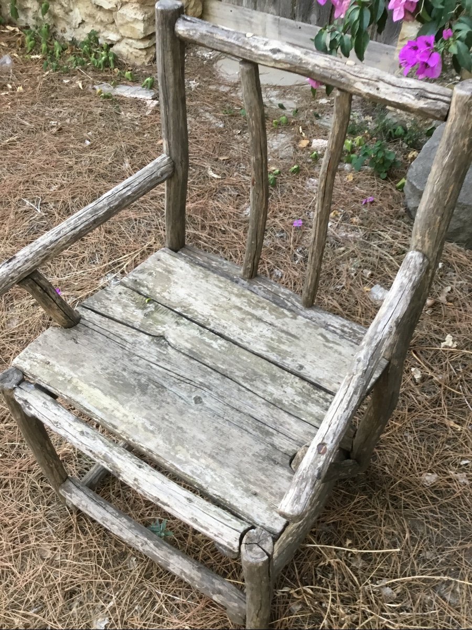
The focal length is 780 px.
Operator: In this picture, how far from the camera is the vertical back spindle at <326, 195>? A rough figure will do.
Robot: 126cm
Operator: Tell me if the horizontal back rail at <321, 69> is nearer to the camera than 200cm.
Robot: Yes
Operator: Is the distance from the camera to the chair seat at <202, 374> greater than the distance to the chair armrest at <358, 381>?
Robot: Yes
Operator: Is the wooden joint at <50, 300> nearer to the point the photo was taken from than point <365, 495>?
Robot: Yes
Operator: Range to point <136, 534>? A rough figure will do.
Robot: 140cm
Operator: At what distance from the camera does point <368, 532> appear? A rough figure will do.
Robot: 151cm
